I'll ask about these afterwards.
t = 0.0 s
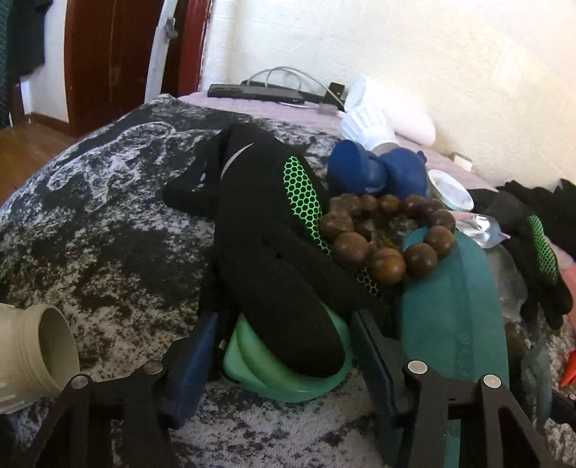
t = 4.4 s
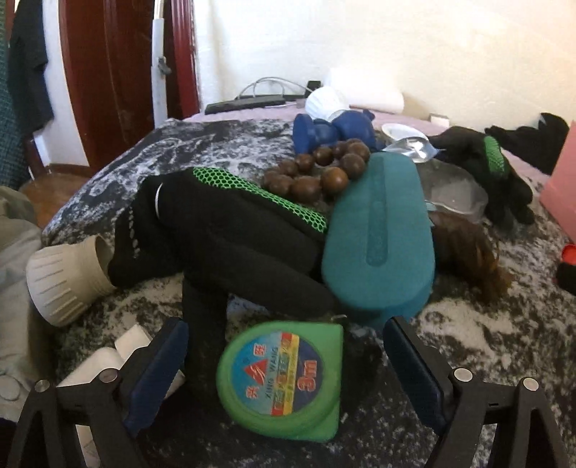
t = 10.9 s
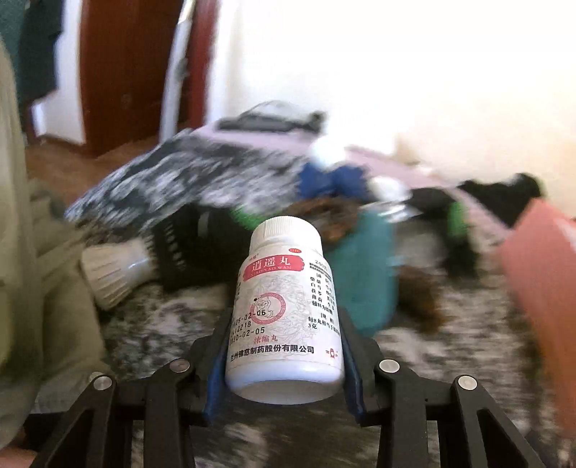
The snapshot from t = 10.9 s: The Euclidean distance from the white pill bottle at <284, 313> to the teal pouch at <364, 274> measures 6.3 inches.
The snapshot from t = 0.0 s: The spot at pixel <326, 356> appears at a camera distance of 3.7 inches.
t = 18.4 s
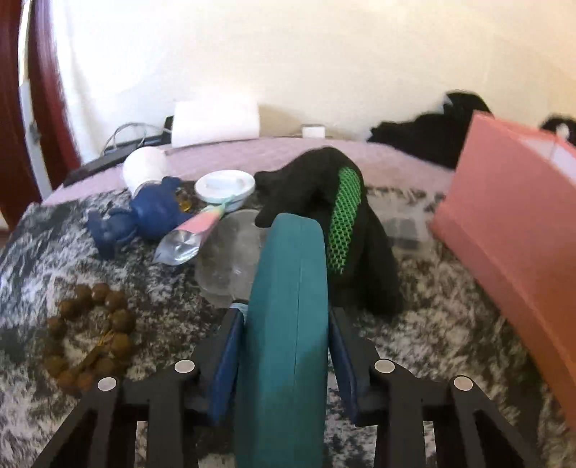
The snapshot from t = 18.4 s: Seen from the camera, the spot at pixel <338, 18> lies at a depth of 13.7 inches.
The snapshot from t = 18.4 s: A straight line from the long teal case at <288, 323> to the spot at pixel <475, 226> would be 7.7 inches long.
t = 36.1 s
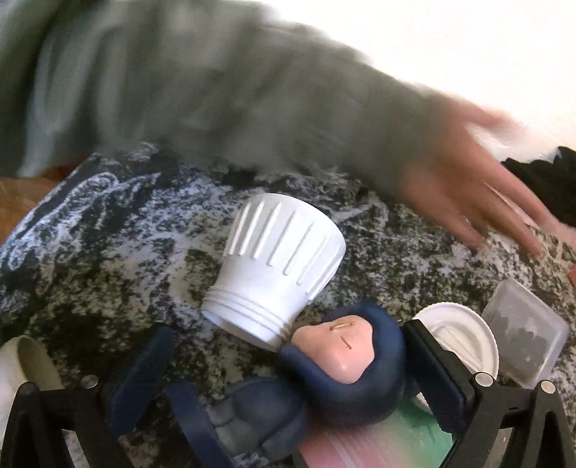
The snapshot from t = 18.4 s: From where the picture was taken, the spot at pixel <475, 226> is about 7.6 inches away.
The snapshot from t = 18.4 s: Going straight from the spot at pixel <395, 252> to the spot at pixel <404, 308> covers 2.3 inches.
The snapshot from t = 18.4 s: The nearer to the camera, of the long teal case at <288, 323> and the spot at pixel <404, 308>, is the long teal case at <288, 323>.
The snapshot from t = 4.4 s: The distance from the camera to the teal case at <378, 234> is 5.8 inches.
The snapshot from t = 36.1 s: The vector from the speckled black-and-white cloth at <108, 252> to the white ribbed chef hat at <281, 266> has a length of 5.5 inches.
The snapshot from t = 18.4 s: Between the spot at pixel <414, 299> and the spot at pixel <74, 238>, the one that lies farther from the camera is the spot at pixel <74, 238>.
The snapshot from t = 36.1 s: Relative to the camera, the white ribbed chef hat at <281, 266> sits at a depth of 4.5 inches.
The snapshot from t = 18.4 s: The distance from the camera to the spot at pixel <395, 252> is 9.0 inches.
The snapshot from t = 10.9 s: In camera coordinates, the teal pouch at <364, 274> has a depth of 8.9 inches.
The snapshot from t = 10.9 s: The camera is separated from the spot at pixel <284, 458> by 5.6 inches.
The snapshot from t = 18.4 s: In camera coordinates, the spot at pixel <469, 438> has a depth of 1.5 inches.
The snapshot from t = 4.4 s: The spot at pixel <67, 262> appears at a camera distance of 5.3 inches.
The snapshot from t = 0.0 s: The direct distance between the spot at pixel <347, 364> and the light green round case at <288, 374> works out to 1.0 inches.
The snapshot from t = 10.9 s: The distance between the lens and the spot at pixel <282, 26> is 21.0 inches.
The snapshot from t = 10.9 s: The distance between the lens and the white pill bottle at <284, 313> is 3.2 inches.
